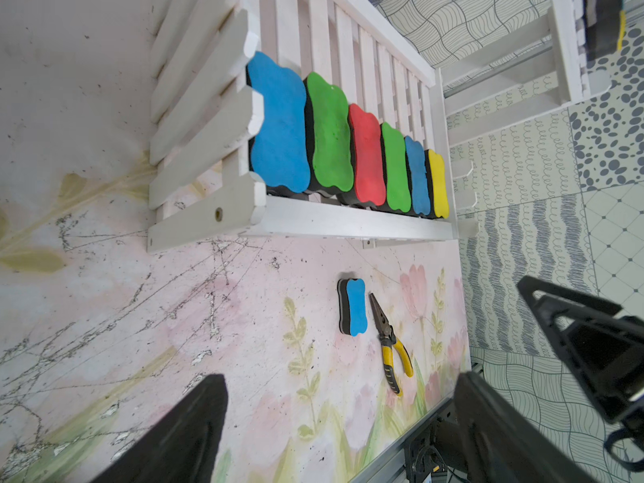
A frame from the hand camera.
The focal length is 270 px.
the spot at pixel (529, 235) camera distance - 650 millimeters
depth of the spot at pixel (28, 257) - 192 millimeters
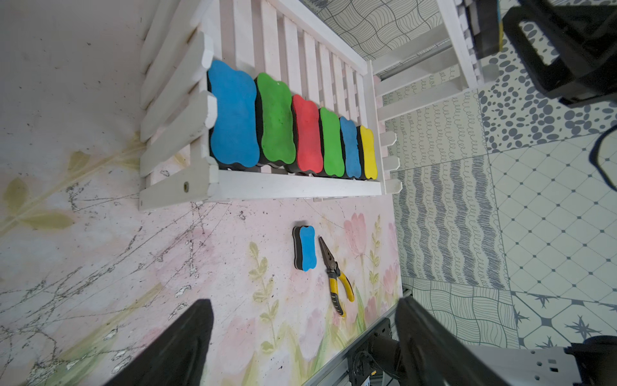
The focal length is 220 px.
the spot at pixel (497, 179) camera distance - 610 millimeters
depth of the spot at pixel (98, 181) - 211 millimeters
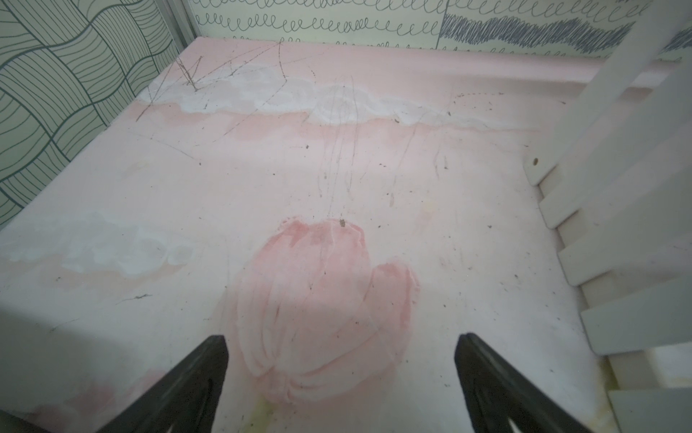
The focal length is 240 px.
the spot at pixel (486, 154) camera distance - 219 millimeters
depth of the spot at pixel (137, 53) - 327 millimeters
